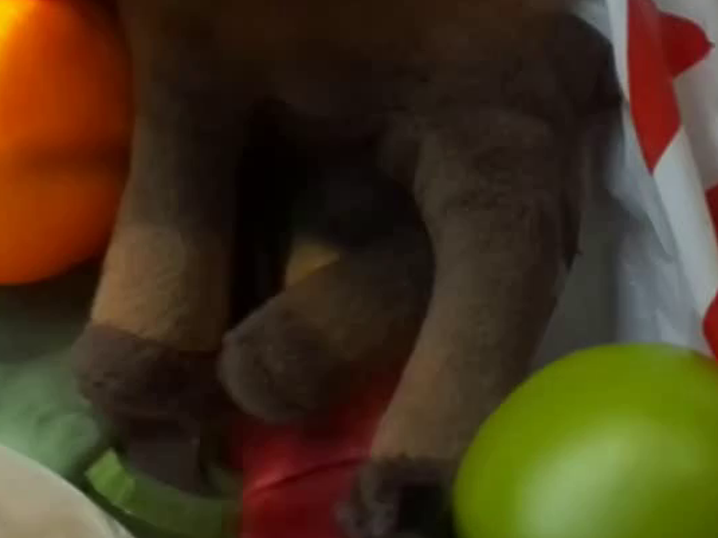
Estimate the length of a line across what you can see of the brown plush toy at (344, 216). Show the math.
Actual size ≈ 9.5 cm
Edge pixels: (137, 125), (552, 308)
Apparent size = √((552 - 137)² + (308 - 125)²) = 454 px
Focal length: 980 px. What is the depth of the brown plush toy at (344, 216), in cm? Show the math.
Distance = focal length × actual size / apparent size = 980 × 9.5 / 454 = 20.5 cm
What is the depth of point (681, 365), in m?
0.143
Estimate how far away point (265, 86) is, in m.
0.203
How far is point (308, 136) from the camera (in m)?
0.206
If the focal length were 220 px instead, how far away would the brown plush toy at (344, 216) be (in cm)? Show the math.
Distance = focal length × actual size / apparent size = 220 × 9.5 / 454 = 4.6 cm
